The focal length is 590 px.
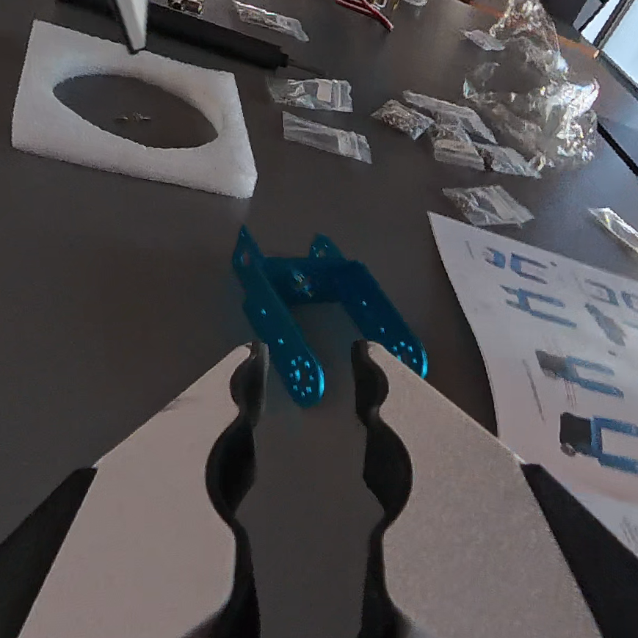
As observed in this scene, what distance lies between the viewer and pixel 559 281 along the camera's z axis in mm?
395

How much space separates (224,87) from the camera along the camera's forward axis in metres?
0.39

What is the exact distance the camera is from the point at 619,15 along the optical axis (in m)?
5.03

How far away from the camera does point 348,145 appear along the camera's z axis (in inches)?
16.60

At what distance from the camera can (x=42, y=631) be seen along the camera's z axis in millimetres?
65

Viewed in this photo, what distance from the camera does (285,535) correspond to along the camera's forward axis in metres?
0.19

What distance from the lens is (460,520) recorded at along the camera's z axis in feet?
0.27
